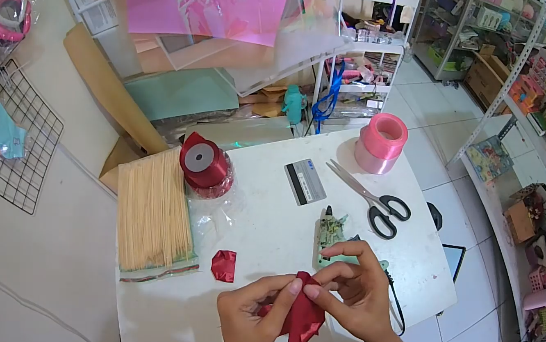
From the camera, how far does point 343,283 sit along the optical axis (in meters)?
0.235

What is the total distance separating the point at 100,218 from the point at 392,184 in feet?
3.163

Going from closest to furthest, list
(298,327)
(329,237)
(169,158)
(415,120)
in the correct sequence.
(298,327), (329,237), (169,158), (415,120)

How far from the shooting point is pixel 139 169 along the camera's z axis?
17.63 inches

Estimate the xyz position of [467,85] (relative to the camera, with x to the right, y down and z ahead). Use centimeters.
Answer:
(152.8, -66.5, 146.3)

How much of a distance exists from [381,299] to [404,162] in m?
0.337

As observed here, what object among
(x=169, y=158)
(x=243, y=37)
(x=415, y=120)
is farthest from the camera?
(x=415, y=120)

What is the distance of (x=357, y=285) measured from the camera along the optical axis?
221 millimetres

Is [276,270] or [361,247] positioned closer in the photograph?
[361,247]

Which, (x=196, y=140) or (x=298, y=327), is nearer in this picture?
(x=298, y=327)

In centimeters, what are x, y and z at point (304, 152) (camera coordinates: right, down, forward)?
(6.0, -3.4, 47.5)

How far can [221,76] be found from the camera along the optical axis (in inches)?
39.21

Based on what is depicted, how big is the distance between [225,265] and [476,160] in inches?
50.64

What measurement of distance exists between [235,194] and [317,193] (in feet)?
0.467

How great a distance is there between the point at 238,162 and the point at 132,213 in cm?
22.3

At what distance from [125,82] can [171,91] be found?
0.246 metres

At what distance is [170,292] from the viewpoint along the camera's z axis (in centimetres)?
35.2

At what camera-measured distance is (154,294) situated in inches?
13.75

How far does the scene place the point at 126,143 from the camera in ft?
3.570

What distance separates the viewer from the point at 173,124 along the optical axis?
1.340 m

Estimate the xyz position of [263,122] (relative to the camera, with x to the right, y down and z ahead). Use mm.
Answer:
(-53, -267, 1382)

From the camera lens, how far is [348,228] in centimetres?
40.8

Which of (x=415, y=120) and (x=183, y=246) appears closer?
(x=183, y=246)
